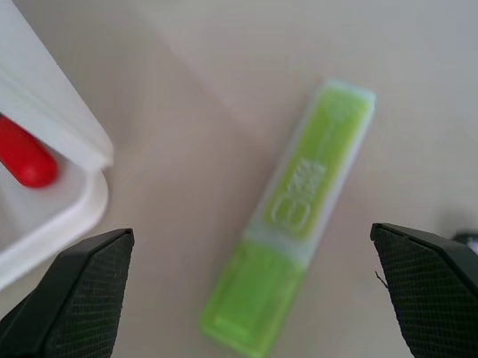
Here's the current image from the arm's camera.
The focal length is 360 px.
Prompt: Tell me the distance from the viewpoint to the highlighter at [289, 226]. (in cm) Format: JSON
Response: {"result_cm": 14.9}

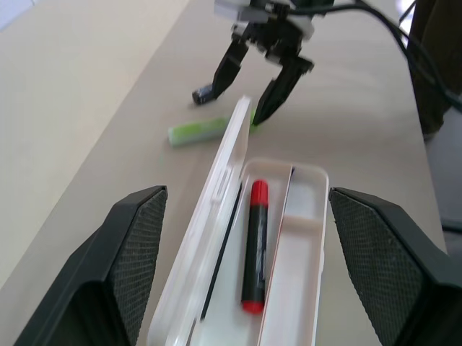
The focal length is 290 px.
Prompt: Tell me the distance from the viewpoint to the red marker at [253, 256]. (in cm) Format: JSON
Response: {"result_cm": 23.6}

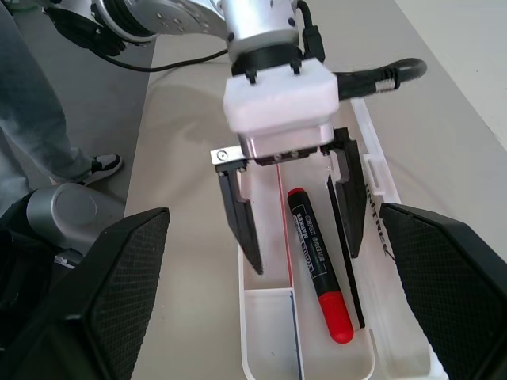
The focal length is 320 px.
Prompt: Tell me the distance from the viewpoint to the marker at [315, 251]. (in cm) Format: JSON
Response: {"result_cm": 24.8}

